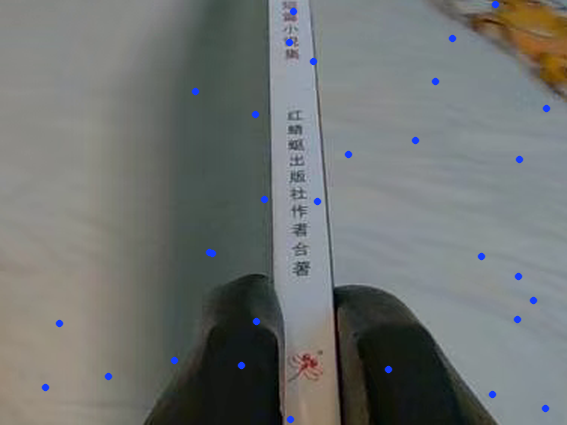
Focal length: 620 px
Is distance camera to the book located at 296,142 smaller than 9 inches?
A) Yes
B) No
A)
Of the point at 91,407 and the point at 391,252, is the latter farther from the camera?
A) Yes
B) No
A)
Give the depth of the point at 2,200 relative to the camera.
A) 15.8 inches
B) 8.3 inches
A)
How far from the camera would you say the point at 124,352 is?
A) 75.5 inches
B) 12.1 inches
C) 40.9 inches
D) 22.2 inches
B)
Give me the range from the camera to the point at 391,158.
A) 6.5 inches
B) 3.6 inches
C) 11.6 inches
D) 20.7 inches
D)
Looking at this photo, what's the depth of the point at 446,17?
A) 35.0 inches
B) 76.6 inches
A)
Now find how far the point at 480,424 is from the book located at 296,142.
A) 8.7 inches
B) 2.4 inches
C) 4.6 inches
B)
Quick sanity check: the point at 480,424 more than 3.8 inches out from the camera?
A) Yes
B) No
B)
